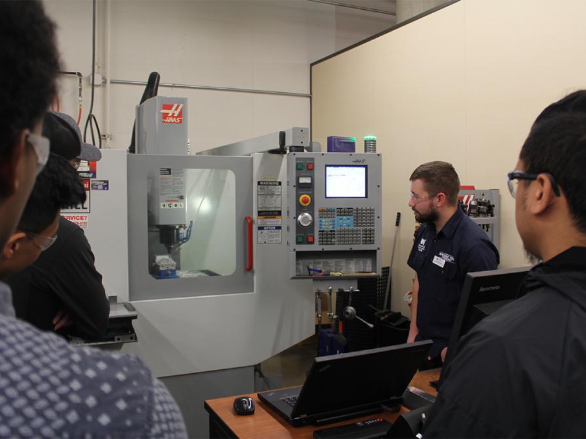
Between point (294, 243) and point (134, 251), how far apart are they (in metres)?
0.88

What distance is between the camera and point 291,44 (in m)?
5.14

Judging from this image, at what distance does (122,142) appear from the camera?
14.7ft

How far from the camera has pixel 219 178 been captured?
288 centimetres

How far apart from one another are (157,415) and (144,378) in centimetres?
4

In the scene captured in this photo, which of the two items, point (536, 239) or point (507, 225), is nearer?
point (536, 239)

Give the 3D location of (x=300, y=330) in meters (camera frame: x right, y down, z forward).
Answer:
(0.04, 0.67, 3.02)

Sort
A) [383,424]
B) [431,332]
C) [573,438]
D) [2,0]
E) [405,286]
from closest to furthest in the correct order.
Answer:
[2,0], [573,438], [383,424], [431,332], [405,286]

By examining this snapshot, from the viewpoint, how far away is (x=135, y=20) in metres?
4.44

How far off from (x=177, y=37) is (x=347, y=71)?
5.30ft

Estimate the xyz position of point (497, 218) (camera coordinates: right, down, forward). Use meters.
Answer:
(1.27, 0.00, 3.15)

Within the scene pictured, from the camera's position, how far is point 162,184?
2721mm

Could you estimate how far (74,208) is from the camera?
244 centimetres

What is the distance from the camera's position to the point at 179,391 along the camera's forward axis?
2.73 meters

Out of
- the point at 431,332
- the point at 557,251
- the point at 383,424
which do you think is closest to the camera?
the point at 557,251

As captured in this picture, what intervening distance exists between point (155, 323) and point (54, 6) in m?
3.03

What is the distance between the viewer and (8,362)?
1.35 feet

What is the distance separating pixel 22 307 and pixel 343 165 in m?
1.87

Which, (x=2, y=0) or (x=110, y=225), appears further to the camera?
(x=110, y=225)

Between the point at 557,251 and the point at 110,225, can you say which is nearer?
the point at 557,251

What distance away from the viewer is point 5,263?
1.08 meters

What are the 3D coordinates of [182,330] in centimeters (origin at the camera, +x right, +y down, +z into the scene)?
(-60, 60, 270)

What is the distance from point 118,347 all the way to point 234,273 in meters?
0.75
